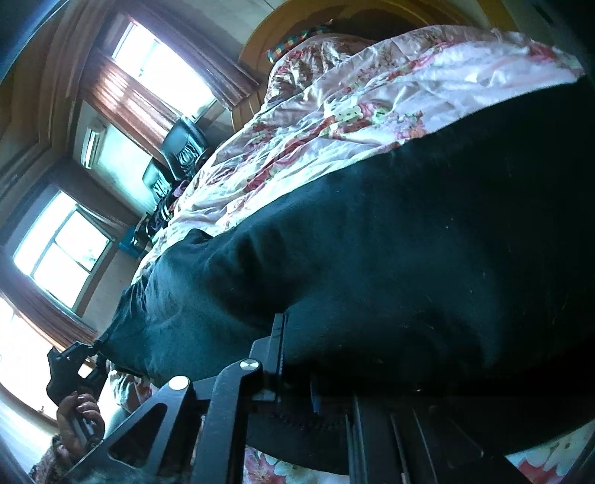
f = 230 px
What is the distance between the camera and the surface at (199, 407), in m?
About 0.064 m.
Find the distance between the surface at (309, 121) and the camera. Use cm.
About 50.4 cm.
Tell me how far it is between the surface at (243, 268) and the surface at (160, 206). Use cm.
About 250.2 cm.
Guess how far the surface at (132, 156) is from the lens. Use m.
About 2.070 m.
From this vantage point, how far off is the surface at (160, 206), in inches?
About 84.1 in.
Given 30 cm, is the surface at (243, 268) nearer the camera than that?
Yes.
